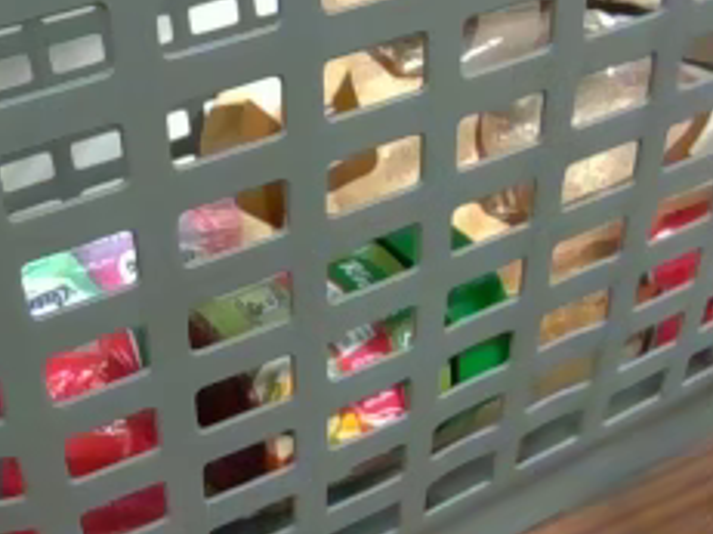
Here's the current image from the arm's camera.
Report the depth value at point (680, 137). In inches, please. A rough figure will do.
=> around 12 in
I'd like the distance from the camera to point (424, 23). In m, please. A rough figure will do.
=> around 0.22 m
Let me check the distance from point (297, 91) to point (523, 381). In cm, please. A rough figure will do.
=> around 14 cm
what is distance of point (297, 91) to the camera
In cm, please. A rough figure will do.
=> around 21 cm
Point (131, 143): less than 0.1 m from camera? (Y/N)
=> N
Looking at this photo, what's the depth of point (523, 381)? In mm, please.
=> around 315 mm
